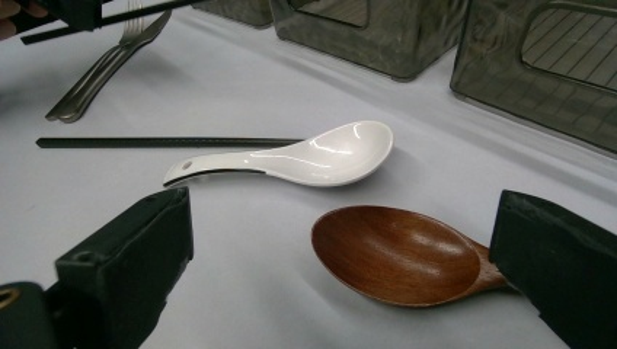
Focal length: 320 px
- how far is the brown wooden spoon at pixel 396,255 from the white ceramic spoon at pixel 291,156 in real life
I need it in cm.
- roughly 7.7 centimeters
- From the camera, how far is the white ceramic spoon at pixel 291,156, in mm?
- roughly 173 millimeters
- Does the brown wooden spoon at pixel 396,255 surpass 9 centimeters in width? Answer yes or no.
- no
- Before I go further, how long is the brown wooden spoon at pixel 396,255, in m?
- roughly 0.073 meters
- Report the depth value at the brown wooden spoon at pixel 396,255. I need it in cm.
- roughly 12.6 centimeters
